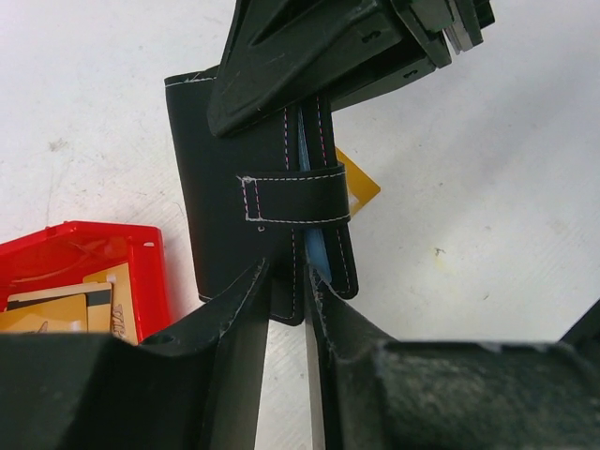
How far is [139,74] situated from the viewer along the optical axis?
0.394 meters

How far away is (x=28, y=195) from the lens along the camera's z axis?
14.24 inches

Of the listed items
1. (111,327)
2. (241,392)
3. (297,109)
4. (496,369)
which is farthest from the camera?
(111,327)

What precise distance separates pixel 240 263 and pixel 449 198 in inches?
9.11

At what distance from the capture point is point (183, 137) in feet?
0.517

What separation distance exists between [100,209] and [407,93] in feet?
1.028

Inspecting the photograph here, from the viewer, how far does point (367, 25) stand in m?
0.094

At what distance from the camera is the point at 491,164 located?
12.67 inches

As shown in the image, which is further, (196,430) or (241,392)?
(241,392)

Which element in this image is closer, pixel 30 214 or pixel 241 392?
pixel 241 392

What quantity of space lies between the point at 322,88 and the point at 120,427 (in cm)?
11.7

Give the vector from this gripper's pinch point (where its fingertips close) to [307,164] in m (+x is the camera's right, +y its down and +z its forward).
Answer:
(0.008, -0.040, -0.017)

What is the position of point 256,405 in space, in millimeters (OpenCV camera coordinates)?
(-13, 56, 116)

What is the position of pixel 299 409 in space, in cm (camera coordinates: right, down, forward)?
(0.1, 13.7, 27.9)

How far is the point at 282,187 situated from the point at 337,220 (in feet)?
0.073

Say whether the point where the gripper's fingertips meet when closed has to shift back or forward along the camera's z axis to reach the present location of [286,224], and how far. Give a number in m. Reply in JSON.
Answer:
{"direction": "back", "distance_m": 0.018}

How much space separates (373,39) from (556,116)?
0.317 metres

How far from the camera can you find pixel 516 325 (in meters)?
0.281

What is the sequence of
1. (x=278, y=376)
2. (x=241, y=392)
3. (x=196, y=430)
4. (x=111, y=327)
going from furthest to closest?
(x=111, y=327) → (x=278, y=376) → (x=241, y=392) → (x=196, y=430)

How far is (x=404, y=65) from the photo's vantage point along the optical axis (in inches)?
4.90

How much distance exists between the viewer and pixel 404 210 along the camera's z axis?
0.318 m

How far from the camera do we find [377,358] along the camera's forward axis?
0.033 metres

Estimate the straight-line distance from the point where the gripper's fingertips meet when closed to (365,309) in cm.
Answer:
16.5

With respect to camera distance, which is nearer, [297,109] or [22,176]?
[297,109]

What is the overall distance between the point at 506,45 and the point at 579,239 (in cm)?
20.0

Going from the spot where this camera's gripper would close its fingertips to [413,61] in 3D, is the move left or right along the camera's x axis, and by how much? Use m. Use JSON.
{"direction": "right", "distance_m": 0.044}

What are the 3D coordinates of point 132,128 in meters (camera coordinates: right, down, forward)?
(-0.168, -0.102, 0.373)
